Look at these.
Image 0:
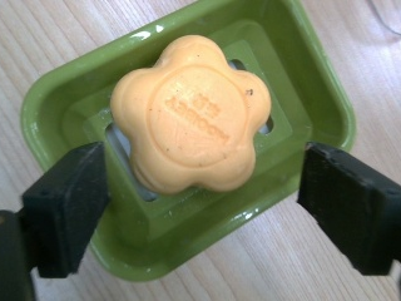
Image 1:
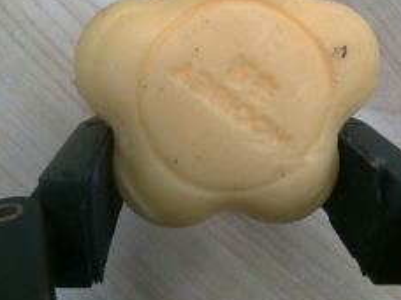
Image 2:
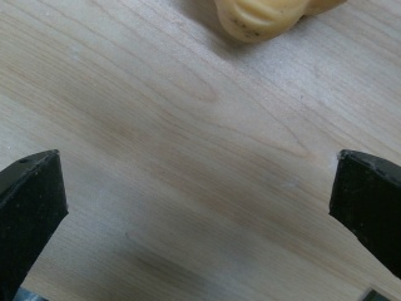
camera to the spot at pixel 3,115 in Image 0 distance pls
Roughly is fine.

The distance from the camera to the spot at pixel 3,115 in Image 0 is 127 mm.

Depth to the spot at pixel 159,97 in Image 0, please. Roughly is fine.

The z-distance from the camera to the spot at pixel 159,97 in Image 0 is 72 mm.

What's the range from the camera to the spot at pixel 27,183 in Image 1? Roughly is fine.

The estimated depth of the spot at pixel 27,183 in Image 1 from the camera is 127 mm.

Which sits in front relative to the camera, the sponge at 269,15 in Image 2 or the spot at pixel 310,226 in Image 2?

Between the spot at pixel 310,226 in Image 2 and the sponge at 269,15 in Image 2, the nearer to the camera turns out to be the sponge at 269,15 in Image 2.

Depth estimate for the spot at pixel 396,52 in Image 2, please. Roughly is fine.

The scene depth at the spot at pixel 396,52 in Image 2 is 117 mm.

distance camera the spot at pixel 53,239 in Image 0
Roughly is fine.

The spot at pixel 53,239 in Image 0 appears at a camera distance of 62 mm.

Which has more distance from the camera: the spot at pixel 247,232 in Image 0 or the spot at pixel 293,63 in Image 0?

Between the spot at pixel 293,63 in Image 0 and the spot at pixel 247,232 in Image 0, the one lying at greater depth is the spot at pixel 247,232 in Image 0.

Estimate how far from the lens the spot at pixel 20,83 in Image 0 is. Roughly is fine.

From where the picture was taken, the spot at pixel 20,83 in Image 0 is about 128 mm away.

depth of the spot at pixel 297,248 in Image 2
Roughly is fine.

Measured from the camera, the spot at pixel 297,248 in Image 2 is 129 mm away.

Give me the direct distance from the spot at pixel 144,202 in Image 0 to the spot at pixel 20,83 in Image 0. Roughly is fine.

The distance from the spot at pixel 144,202 in Image 0 to the spot at pixel 20,83 in Image 0 is 84 mm.

